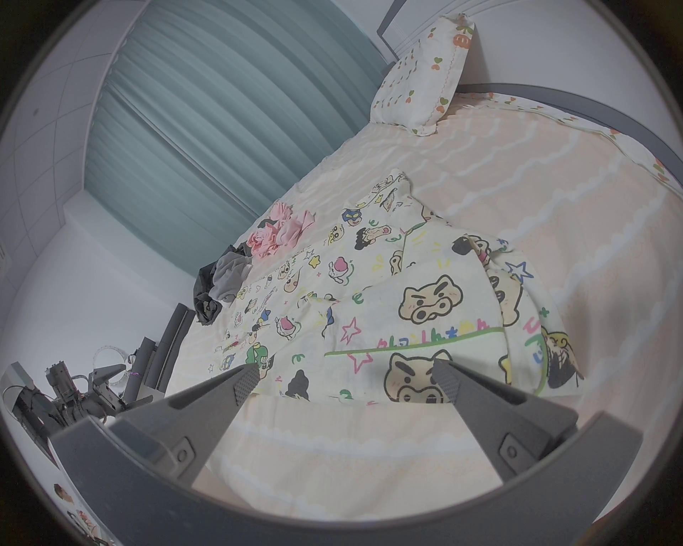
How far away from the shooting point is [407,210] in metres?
0.21

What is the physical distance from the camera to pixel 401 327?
0.13 meters

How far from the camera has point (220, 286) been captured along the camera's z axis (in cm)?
58.6

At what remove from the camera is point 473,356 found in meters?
0.09

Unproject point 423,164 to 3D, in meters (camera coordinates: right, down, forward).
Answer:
(0.159, -0.210, 0.305)

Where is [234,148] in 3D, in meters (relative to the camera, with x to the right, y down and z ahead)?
(-0.879, -1.032, 1.210)

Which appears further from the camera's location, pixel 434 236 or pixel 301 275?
pixel 301 275

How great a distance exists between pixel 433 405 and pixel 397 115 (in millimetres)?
711

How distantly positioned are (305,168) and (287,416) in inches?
63.90

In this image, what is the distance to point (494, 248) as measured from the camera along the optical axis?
0.13 metres

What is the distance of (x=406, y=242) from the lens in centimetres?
19.5

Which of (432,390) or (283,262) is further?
(283,262)

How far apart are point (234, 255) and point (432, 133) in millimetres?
788

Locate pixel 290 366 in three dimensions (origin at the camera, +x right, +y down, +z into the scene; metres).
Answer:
(-0.063, 0.117, 0.213)

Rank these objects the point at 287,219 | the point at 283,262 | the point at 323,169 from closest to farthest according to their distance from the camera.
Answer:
the point at 283,262 < the point at 287,219 < the point at 323,169

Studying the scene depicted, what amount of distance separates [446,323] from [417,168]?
0.32m

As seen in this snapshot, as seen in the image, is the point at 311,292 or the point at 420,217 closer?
the point at 420,217

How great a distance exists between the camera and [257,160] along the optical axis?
131.3 centimetres

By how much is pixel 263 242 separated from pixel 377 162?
0.44 metres

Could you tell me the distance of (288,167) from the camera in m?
1.38

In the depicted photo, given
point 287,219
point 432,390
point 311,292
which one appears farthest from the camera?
point 287,219

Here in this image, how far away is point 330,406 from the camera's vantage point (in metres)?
0.16

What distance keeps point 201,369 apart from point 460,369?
717 millimetres
